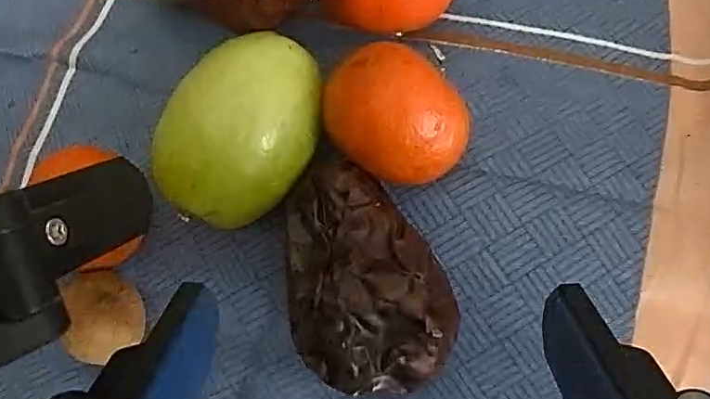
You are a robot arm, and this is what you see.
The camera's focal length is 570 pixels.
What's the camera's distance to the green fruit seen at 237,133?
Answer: 127 mm
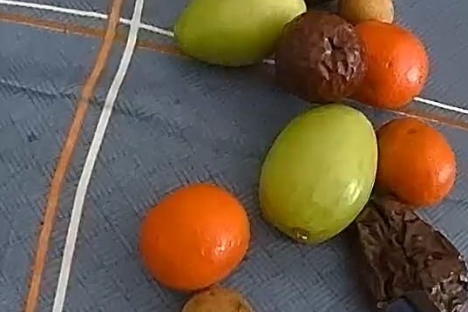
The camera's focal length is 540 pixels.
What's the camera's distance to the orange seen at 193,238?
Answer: 163 mm
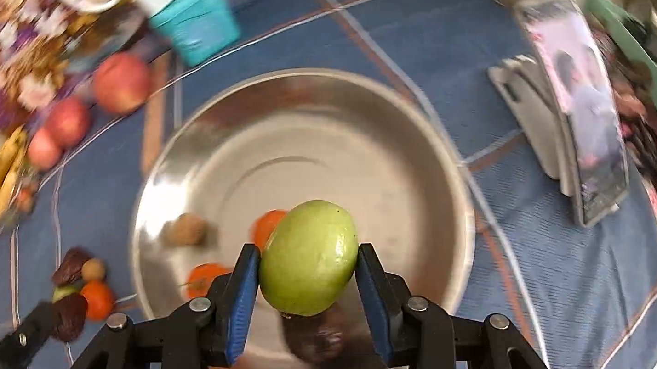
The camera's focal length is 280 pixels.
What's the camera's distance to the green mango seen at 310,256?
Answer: 98 mm
